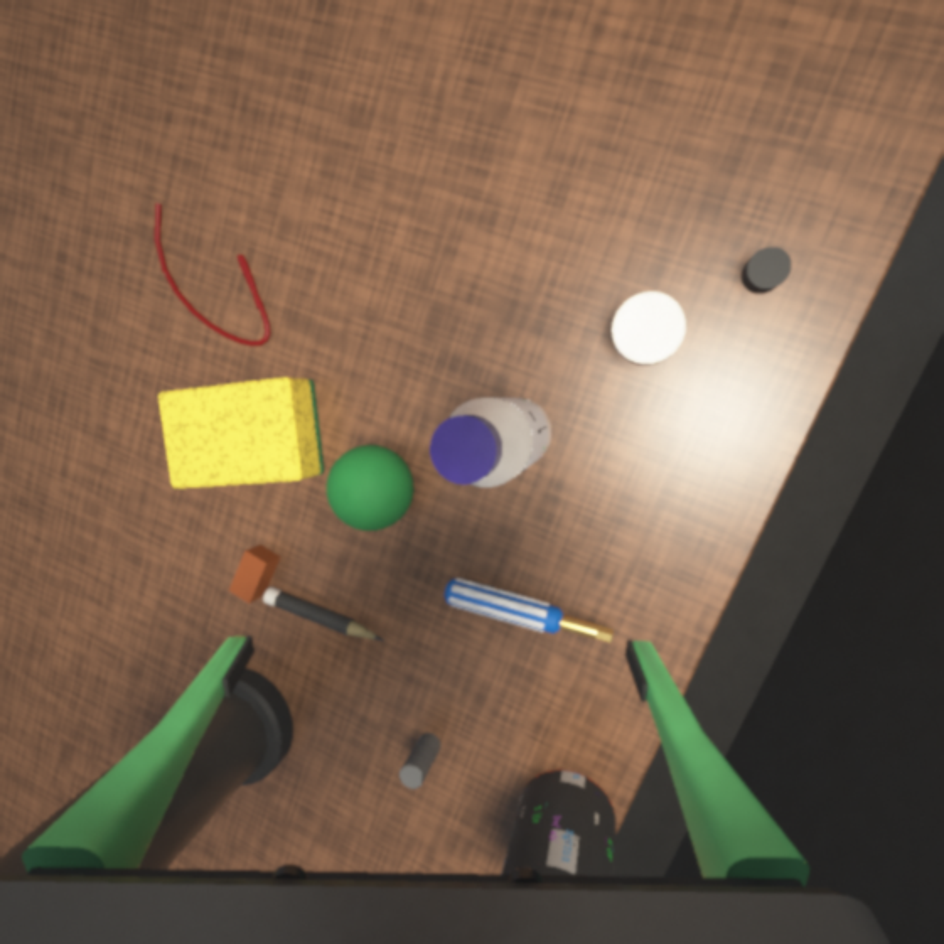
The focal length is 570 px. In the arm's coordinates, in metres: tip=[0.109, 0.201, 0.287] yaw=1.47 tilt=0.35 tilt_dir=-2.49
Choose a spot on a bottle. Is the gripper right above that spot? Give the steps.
Bottle: at (481, 444)
Going straight down, the gripper lands at: (551, 494)
Error right in the image: about -0.014 m
Error up in the image: about 0.044 m
Image right, in the arm's axes = (cos(yaw), sin(yaw)) = (cos(1.47), sin(1.47)) = (0.101, 0.995)
Image up, in the arm's axes = (-sin(yaw), cos(yaw)) = (-0.995, 0.101)
Move = error right * image right + error up * image up = -0.014 * (0.101, 0.995) + 0.044 * (-0.995, 0.101) = (-0.045, -0.009) m
Goal = tip + move = (0.109, 0.201) + (-0.045, -0.009) = (0.064, 0.192) m
Length of the move = sqrt((-0.045)^2 + (-0.009)^2) = 0.046 m
Lined up (within 0.02 m)? 0.046 >= 0.02, so no
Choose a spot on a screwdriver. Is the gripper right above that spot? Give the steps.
Screwdriver: at (520, 609)
Going straight down, the gripper lands at: (551, 494)
Error right in the image: about -0.016 m
Error up in the image: about -0.073 m
Image right, in the arm's axes = (cos(yaw), sin(yaw)) = (cos(1.47), sin(1.47)) = (0.101, 0.995)
Image up, in the arm's axes = (-sin(yaw), cos(yaw)) = (-0.995, 0.101)
Move = error right * image right + error up * image up = -0.016 * (0.101, 0.995) + (-0.073) * (-0.995, 0.101) = (0.071, -0.023) m
Goal = tip + move = (0.109, 0.201) + (0.071, -0.023) = (0.180, 0.178) m
Length of the move = sqrt(0.071^2 + (-0.023)^2) = 0.075 m
Lined up (within 0.02 m)? 0.075 >= 0.02, so no
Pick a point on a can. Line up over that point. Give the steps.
Can: at (563, 826)
Going straight down, the gripper lands at: (551, 494)
Error right in the image: about 0.019 m
Error up in the image: about -0.189 m
Image right, in the arm's axes = (cos(yaw), sin(yaw)) = (cos(1.47), sin(1.47)) = (0.101, 0.995)
Image up, in the arm's axes = (-sin(yaw), cos(yaw)) = (-0.995, 0.101)
Move = error right * image right + error up * image up = 0.019 * (0.101, 0.995) + (-0.189) * (-0.995, 0.101) = (0.190, 0.000) m
Goal = tip + move = (0.109, 0.201) + (0.190, 0.000) = (0.299, 0.201) m
Length of the move = sqrt(0.190^2 + 0.000^2) = 0.190 m
Lined up already (within 0.02 m)? 0.190 >= 0.02, so no
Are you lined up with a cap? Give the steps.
Cap: at (766, 270)
Going straight down, the gripper lands at: (551, 494)
Error right in the image: about 0.115 m
Error up in the image: about 0.132 m
Image right, in the arm's axes = (cos(yaw), sin(yaw)) = (cos(1.47), sin(1.47)) = (0.101, 0.995)
Image up, in the arm's axes = (-sin(yaw), cos(yaw)) = (-0.995, 0.101)
Move = error right * image right + error up * image up = 0.115 * (0.101, 0.995) + 0.132 * (-0.995, 0.101) = (-0.120, 0.128) m
Goal = tip + move = (0.109, 0.201) + (-0.120, 0.128) = (-0.011, 0.329) m
Length of the move = sqrt((-0.120)^2 + 0.128^2) = 0.175 m
Lined up (within 0.02 m)? 0.175 >= 0.02, so no
